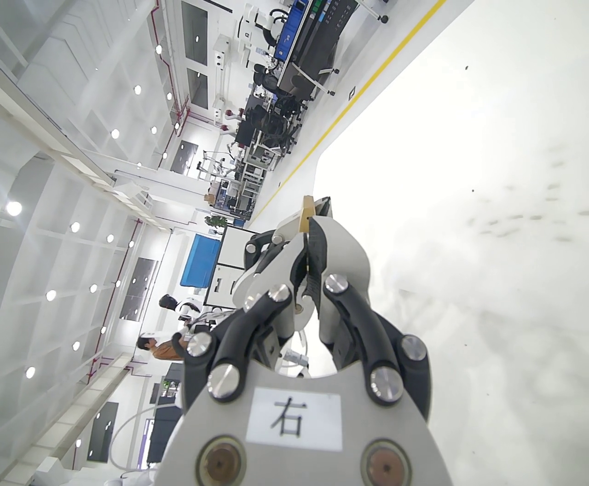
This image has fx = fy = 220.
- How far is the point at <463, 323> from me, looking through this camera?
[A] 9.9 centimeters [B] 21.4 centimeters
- [B] 21.4 centimeters
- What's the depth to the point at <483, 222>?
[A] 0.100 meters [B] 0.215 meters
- [B] 0.215 meters
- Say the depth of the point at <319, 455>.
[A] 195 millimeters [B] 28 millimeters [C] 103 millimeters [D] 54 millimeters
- [D] 54 millimeters
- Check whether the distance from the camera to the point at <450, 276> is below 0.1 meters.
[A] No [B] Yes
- [A] No
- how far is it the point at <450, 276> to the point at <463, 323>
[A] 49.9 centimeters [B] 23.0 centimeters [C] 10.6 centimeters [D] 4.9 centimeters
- [D] 4.9 centimeters
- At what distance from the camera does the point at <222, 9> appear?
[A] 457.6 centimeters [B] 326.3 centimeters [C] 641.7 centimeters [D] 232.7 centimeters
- [A] 457.6 centimeters
